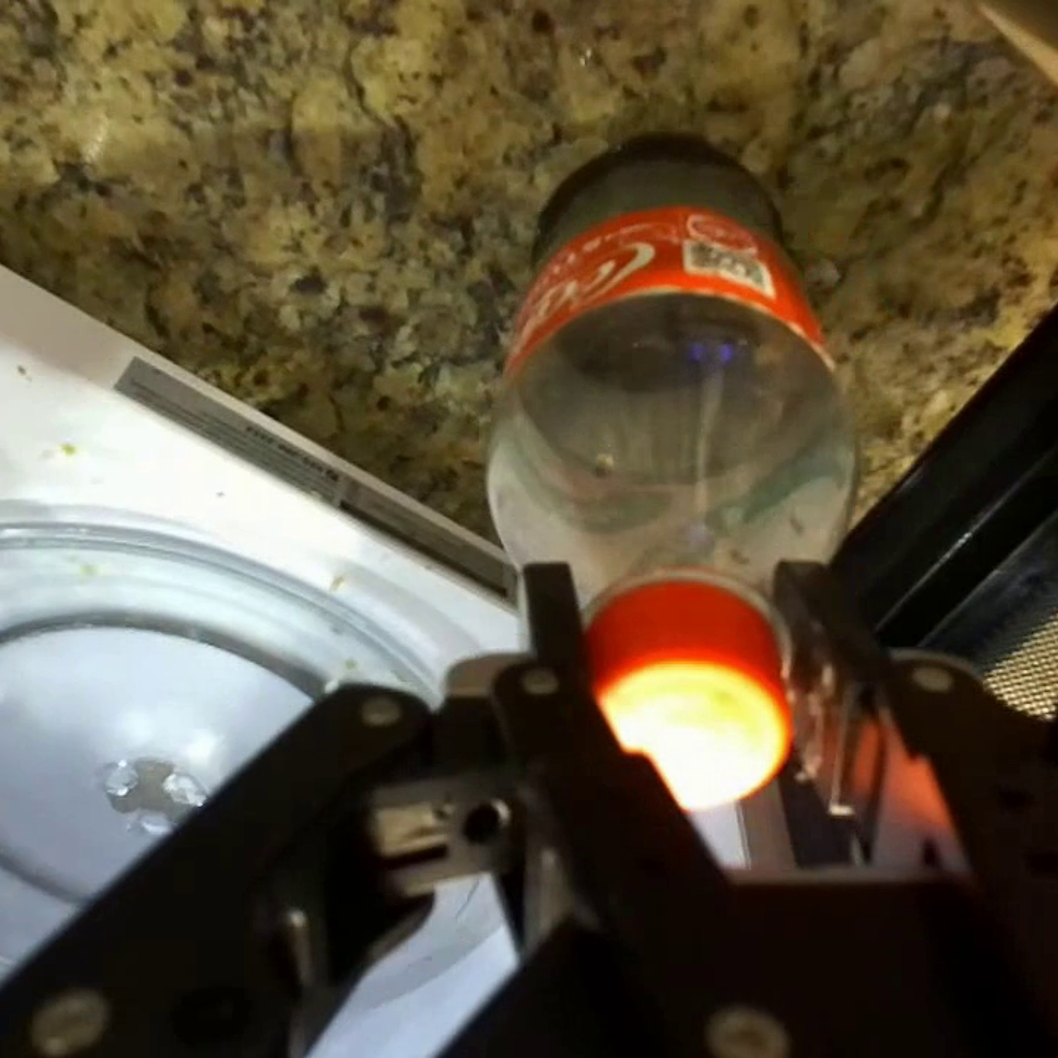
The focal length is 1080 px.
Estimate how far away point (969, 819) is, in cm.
9.5
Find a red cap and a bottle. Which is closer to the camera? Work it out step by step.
Red cap: pixel (678, 637), depth ~ 15.7 cm
Bottle: pixel (672, 460), depth ~ 19.6 cm
Comparison: 15.7 < 19.6
Closer to the camera: red cap
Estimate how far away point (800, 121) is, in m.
0.315
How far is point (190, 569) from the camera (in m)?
0.343
